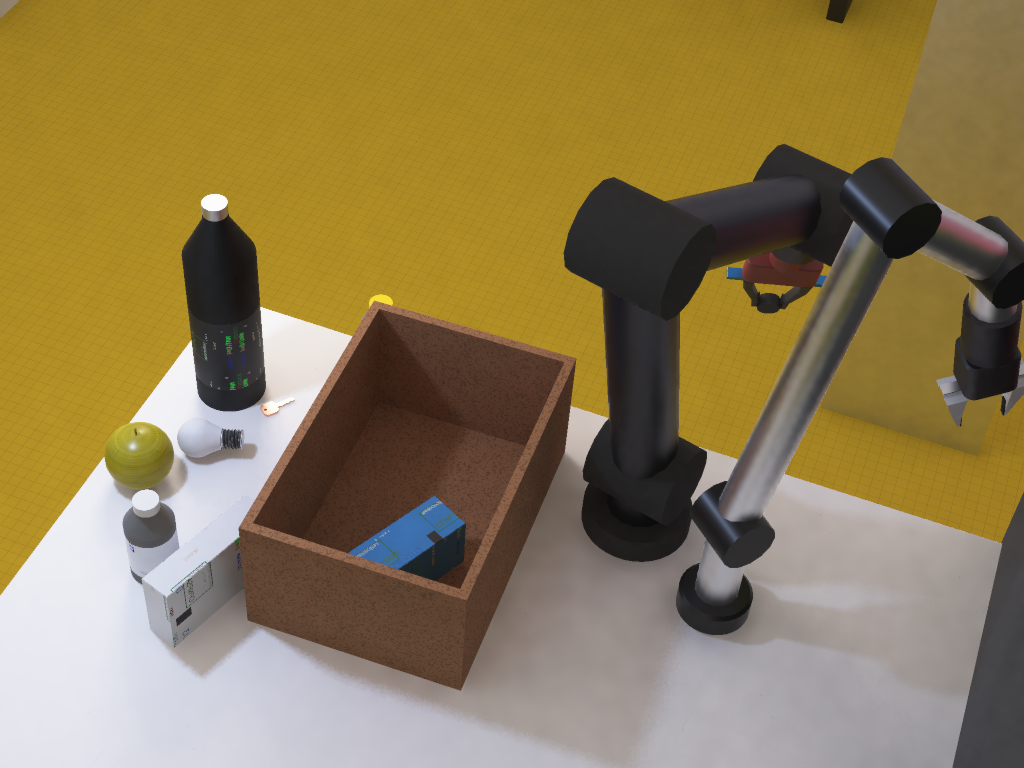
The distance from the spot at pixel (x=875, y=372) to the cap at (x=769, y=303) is 127 centimeters.
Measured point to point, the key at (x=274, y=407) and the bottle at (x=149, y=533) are 31 centimeters apart.
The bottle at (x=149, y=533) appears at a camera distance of 186 centimeters.
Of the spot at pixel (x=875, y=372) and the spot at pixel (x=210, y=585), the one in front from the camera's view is the spot at pixel (x=210, y=585).
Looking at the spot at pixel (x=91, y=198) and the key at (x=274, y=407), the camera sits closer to the key at (x=274, y=407).
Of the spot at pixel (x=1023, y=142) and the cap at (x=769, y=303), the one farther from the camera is the spot at pixel (x=1023, y=142).
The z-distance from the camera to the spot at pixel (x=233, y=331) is 201 centimeters.
